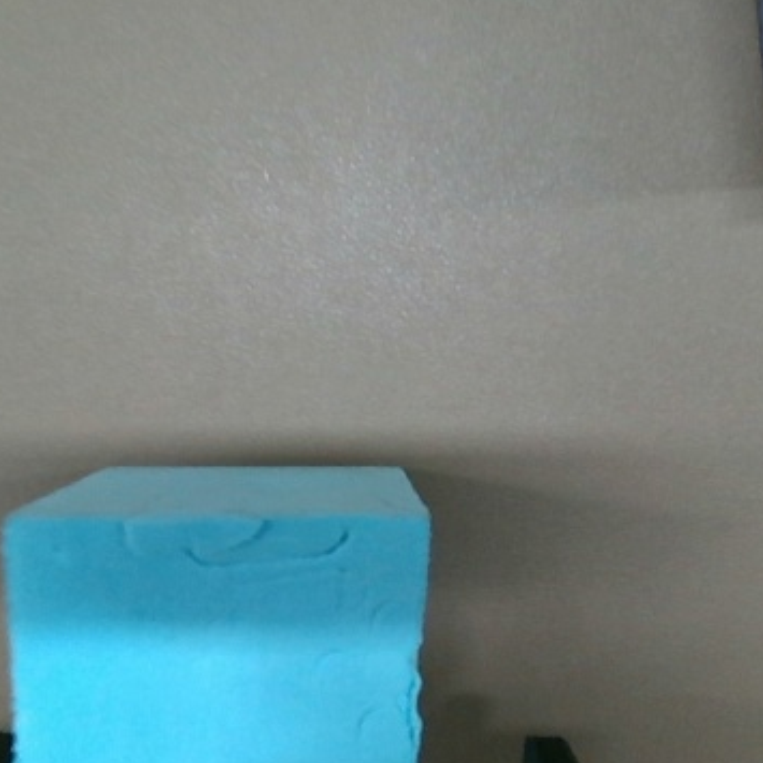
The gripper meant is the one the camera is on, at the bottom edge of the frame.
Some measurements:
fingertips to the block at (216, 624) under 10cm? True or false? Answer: True.
